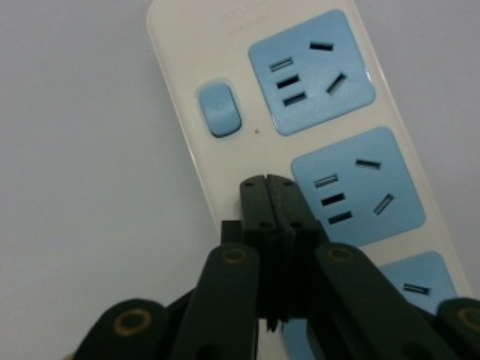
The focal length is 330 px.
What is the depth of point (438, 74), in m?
0.131
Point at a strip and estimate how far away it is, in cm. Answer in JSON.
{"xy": [183, 60], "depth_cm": 11.6}
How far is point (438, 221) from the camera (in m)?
0.101
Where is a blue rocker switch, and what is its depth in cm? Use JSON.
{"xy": [219, 110], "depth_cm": 11.2}
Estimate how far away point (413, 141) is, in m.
0.132
